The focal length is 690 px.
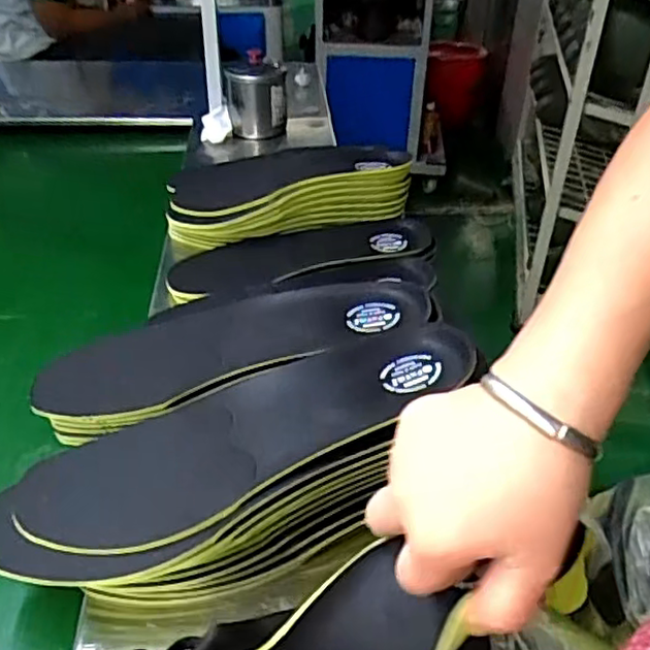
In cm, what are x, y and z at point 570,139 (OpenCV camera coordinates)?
(49.9, -37.7, 140.1)

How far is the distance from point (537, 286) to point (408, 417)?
1414 mm

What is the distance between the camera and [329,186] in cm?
78.3

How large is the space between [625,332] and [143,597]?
1.164ft

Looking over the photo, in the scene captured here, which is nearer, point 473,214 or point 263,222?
point 263,222

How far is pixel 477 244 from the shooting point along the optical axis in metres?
2.499

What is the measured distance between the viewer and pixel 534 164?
7.490ft

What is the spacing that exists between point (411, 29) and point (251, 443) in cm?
245.4

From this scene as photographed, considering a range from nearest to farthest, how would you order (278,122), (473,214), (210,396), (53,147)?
(210,396), (278,122), (53,147), (473,214)

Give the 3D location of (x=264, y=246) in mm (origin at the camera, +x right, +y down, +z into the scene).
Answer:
(-72, -94, 823)

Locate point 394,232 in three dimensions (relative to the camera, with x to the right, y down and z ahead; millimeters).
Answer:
(83, -110, 819)

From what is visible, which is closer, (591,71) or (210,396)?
(210,396)

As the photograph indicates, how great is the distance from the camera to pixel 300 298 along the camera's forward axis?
568 millimetres

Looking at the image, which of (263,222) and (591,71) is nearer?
(263,222)

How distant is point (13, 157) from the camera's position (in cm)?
140.1

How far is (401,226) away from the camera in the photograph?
825 mm

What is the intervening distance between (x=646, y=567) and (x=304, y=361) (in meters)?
0.831

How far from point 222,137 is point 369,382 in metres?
0.824

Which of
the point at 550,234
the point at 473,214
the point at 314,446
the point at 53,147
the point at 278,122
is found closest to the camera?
the point at 314,446

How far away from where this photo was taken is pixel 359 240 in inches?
32.80

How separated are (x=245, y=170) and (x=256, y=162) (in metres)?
0.019

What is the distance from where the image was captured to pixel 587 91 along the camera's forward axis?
130.6 cm

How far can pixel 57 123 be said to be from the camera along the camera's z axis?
1313 millimetres
